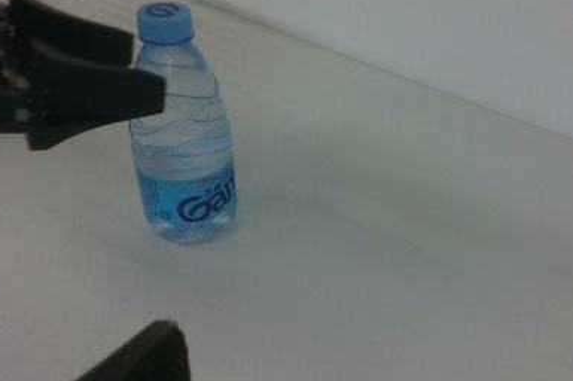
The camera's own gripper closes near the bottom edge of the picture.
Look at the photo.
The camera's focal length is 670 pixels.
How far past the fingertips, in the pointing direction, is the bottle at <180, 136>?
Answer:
30.8 centimeters
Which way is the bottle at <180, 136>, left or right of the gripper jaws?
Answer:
left
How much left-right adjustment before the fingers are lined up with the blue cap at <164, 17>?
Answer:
12.0 centimeters to the left
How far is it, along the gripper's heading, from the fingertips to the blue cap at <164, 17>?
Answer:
30.5 centimeters
